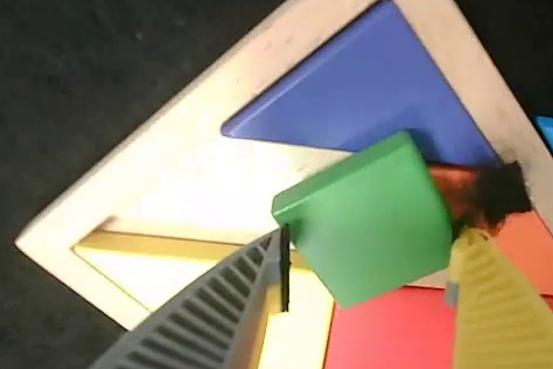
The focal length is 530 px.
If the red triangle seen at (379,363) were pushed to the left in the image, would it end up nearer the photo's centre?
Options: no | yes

yes

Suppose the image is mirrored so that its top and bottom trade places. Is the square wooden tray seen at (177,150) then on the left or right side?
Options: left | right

left

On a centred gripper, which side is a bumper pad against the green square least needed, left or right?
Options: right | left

left

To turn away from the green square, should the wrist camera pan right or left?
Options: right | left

left

